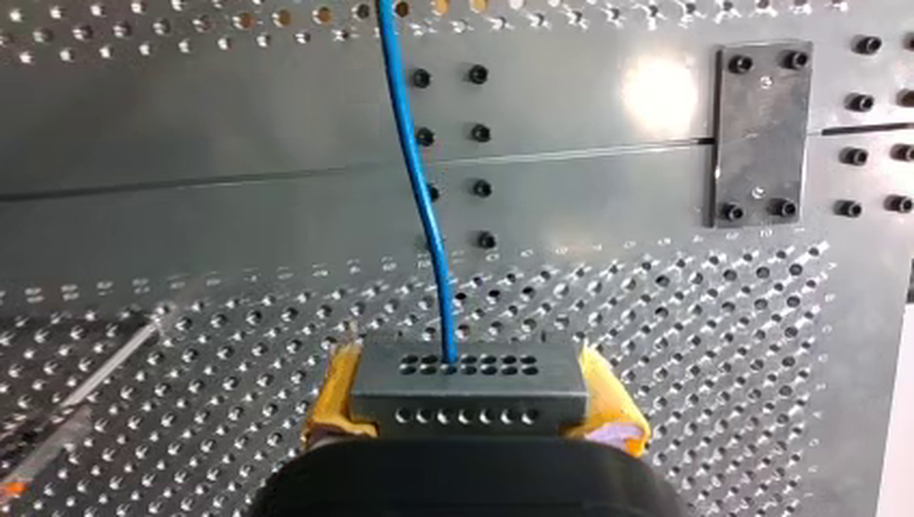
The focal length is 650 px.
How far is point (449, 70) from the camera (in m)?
0.344
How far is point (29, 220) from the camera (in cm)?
35.4
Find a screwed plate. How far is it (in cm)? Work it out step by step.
Location: (762, 134)
Opposite edges: (754, 224), (765, 44)
Apparent span = sqrt((765 - 754)^2 + (224 - 44)^2) = 180 px
Real span: about 9.8 cm
Depth = focal length * real span / apparent span = 650 * 9.8 / 180 = 35.4 cm
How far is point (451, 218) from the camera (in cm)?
36.7
